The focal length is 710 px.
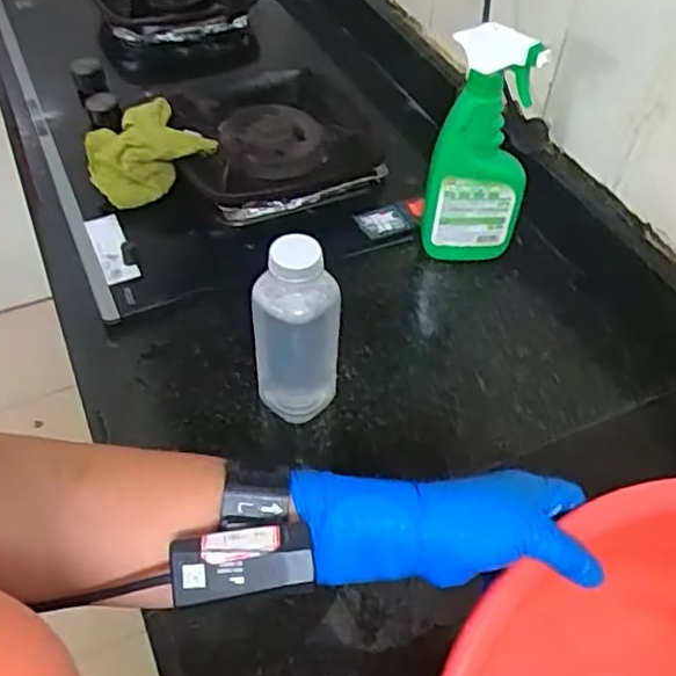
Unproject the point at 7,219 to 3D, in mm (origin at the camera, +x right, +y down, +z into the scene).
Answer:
(-675, -242, 1434)

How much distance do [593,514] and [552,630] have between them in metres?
0.148

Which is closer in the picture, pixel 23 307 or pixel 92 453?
pixel 92 453

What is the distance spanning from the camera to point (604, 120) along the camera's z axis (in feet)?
2.291

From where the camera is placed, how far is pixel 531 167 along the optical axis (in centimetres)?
76.8

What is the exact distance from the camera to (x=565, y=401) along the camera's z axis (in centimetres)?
65.3

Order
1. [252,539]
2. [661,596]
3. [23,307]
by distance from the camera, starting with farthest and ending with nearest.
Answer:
[23,307] → [661,596] → [252,539]

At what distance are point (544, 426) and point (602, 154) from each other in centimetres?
28.5

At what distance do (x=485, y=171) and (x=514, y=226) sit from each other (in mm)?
75

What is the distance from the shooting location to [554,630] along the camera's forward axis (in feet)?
1.727

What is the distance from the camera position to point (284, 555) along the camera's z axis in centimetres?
33.7

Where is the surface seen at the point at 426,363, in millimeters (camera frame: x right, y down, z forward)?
(86, 25, 687)

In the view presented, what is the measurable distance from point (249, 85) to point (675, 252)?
1.824 ft

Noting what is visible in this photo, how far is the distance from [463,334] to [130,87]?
64.8 cm

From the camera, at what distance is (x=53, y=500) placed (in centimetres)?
35.1

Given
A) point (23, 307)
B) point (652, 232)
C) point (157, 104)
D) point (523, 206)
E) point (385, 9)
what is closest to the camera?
point (652, 232)

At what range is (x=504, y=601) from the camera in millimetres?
393

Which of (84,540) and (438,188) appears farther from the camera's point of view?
(438,188)

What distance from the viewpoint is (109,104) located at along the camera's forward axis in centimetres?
89.5

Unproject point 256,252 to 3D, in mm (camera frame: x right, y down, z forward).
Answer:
(-90, -95, 781)

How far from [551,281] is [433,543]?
41.4cm

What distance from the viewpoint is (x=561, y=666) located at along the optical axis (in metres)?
0.526

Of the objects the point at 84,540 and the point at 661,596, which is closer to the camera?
the point at 84,540
